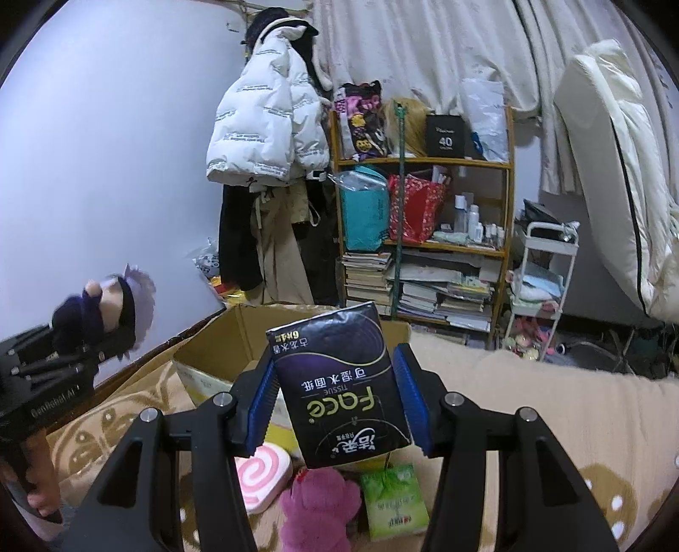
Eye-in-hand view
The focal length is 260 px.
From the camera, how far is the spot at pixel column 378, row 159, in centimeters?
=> Approximately 90.9 centimeters.
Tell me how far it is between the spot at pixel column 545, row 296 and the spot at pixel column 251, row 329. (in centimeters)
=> Approximately 86.7 centimeters.
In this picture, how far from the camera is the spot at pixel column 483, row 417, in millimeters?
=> Approximately 60 millimeters.
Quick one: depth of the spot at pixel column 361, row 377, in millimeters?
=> Approximately 97 millimeters.
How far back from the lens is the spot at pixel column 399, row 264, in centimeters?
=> Approximately 92.6 centimeters.
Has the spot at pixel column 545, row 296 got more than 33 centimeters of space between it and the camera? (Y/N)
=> Y.
